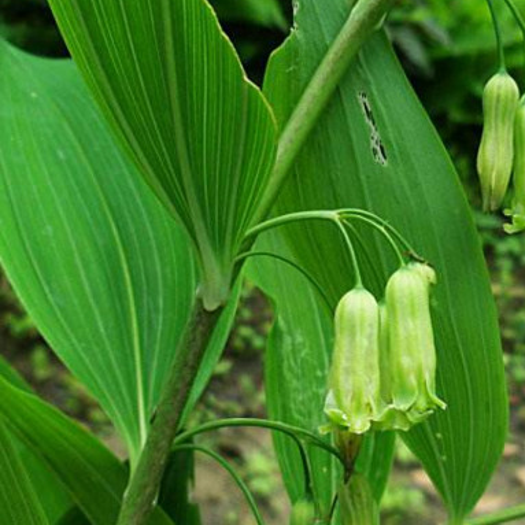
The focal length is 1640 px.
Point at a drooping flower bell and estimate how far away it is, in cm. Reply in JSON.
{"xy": [410, 347], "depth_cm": 20.5}
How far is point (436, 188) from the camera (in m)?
0.23
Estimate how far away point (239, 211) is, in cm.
20.6
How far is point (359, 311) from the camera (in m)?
0.20
